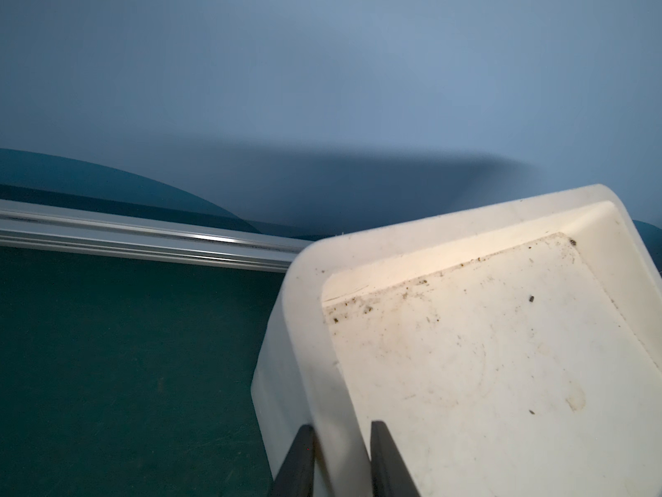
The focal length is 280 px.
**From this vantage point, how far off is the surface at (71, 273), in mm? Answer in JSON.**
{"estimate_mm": 332}

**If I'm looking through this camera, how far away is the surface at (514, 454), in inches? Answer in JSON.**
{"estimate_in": 5.2}

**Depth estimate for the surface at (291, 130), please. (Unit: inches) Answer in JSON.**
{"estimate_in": 10.1}

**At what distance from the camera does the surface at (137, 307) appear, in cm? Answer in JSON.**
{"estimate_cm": 33.2}

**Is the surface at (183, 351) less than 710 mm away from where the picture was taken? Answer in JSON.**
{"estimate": true}

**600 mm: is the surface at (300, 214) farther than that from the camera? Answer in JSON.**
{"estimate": false}

